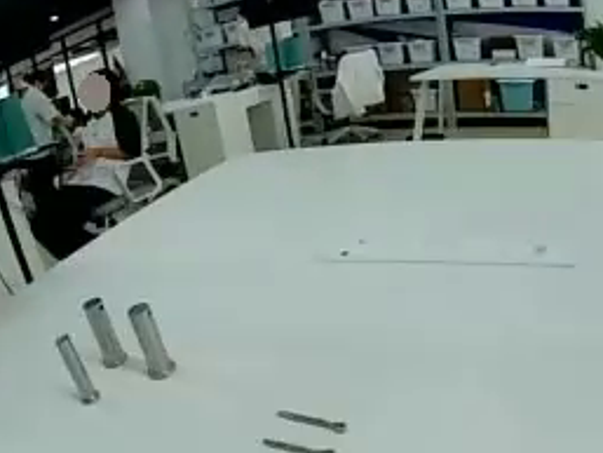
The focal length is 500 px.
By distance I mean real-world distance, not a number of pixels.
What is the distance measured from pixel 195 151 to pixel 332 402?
3427mm

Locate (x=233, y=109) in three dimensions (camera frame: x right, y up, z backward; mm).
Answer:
(-498, 877, -3605)

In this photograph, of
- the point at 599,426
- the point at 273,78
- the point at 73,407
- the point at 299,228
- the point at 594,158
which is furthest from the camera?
the point at 273,78

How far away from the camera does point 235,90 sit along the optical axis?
3.851 meters

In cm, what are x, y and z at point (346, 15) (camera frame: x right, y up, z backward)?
(47.1, 231.1, -506.9)

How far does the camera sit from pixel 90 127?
2.462m

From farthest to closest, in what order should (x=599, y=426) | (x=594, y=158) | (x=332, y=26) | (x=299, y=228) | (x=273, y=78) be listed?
1. (x=332, y=26)
2. (x=273, y=78)
3. (x=594, y=158)
4. (x=299, y=228)
5. (x=599, y=426)

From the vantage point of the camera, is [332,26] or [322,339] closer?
[322,339]

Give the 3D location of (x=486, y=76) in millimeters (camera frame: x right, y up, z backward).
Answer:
(1030, 873, -2596)

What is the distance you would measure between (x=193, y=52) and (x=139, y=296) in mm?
5883

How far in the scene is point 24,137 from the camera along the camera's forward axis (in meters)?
1.696

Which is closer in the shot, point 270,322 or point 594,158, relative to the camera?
point 270,322

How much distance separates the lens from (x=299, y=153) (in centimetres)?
110.0

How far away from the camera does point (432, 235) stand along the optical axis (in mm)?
575

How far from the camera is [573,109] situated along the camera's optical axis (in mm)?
2381

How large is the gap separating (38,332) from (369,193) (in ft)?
1.675

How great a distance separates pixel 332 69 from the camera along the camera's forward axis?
4.978 meters

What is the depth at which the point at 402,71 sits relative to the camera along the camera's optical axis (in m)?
4.989

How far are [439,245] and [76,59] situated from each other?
662.2 centimetres

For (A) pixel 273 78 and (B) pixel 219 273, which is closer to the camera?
(B) pixel 219 273

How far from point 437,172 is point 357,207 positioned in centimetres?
18.5

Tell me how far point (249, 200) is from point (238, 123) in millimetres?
2921

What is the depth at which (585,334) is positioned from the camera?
0.350 meters
